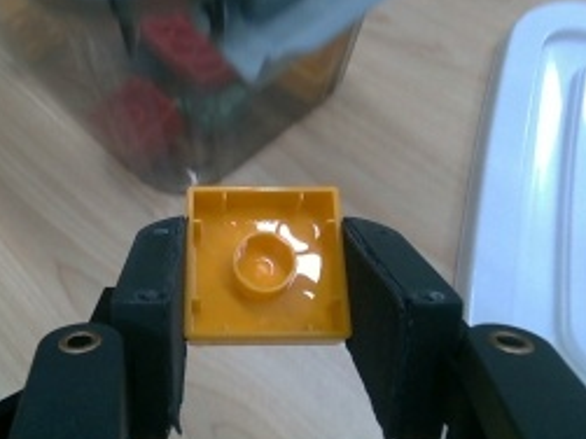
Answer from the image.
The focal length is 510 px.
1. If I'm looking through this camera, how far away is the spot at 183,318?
3.4 in
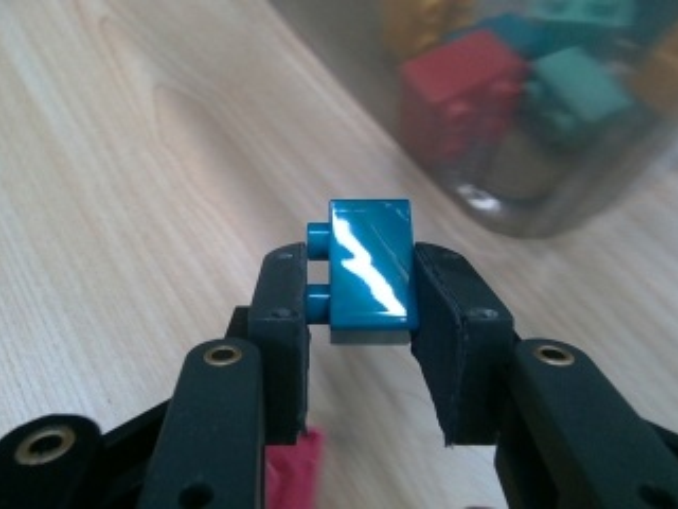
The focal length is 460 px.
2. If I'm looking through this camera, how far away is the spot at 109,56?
8.1 in
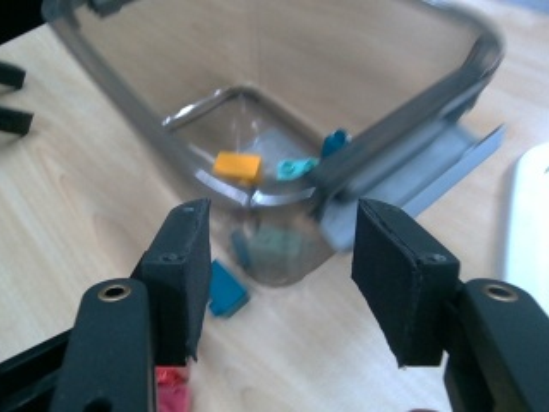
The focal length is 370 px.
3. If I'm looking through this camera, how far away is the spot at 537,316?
2.5 in
